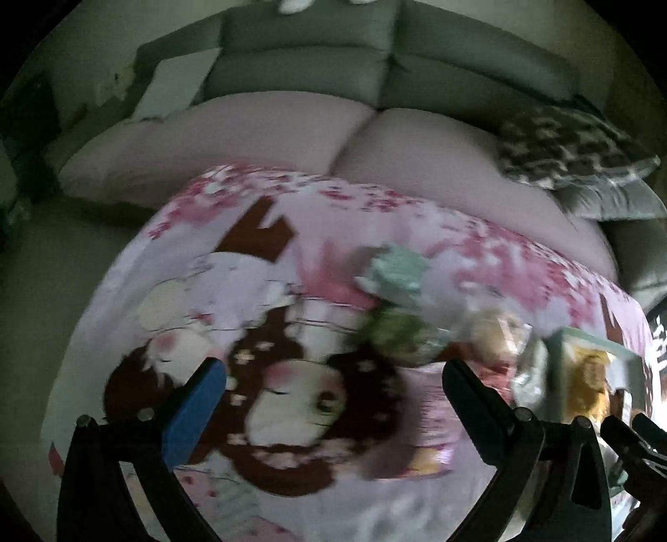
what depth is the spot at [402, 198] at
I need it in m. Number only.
0.354
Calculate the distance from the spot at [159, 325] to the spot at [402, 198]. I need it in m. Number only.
0.357
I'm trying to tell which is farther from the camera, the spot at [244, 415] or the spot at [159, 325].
spot at [159, 325]
